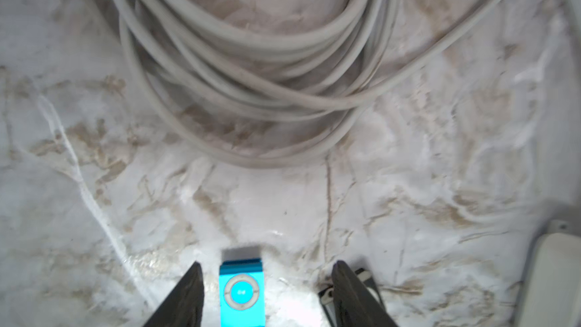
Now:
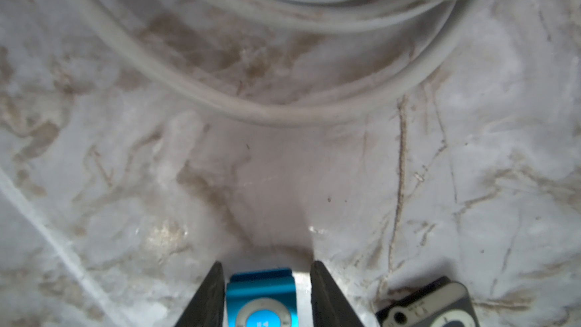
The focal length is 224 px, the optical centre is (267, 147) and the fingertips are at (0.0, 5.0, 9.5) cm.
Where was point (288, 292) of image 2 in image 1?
[258, 271]
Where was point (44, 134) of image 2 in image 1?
[117, 168]
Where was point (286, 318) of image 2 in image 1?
[256, 288]
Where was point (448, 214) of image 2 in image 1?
[360, 225]
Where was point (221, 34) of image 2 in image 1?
[224, 115]
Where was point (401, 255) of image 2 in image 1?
[333, 251]
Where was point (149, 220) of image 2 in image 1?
[173, 223]
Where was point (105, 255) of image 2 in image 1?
[142, 246]
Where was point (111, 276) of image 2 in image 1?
[144, 260]
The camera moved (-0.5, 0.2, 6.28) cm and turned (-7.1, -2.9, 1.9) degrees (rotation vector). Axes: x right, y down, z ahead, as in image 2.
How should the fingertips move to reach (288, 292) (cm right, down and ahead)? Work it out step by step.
Match in image 1: (258, 271)
Lens distortion: small
With the camera's turn undone = (258, 271) rotated by (7.1, 2.9, -1.9) degrees = (273, 237)
Parallax in y = 237 - 292 = -55 px
Pixels from centre = 237 - 147 = 90 px
Depth = (focal length * move down - pixels from centre * move ahead) / parallax = (224 * 0.2 - 90 * 6.28) / (-55) = (44.8 - 565.2) / (-55) = -520.4 / (-55) = 9.5 cm
Right of the camera ≈ 0.9 cm
Down from the camera ≈ 5.7 cm
Offset = (right, down, depth) - fingertips = (0.9, 5.7, 9.5) - (0.0, 5.0, 9.5) = (0.9, 0.7, 0.0) cm
Between the fingers? yes
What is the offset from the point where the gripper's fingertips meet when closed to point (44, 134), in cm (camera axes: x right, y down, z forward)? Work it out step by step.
Match in image 1: (117, 168)
Lens distortion: small
With the camera's turn undone = (117, 168) rotated by (7.1, 2.9, -1.9) degrees = (134, 145)
Parallax in x = 134 - 44 = 90 px
Pixels from centre = 134 - 267 = -133 px
Depth = (focal length * move right - pixels from centre * move ahead) / parallax = (224 * (-0.5) - (-133) * 6.28) / 90 = (-112 - (-835.24)) / 90 = 723.24 / 90 = 8.0 cm
Right of the camera = (x - centre x) * depth / focal length = (44 - 267) * 8.0 / 224 = -8.0 cm
Down from the camera = (y - centre y) * depth / focal length = (134 - 147) * 8.0 / 224 = -0.5 cm
Offset = (right, down, depth) - fingertips = (-8.0, -0.5, 8.0) - (0.0, 5.0, 9.5) = (-8.0, -5.5, -1.5) cm
Between the fingers? no
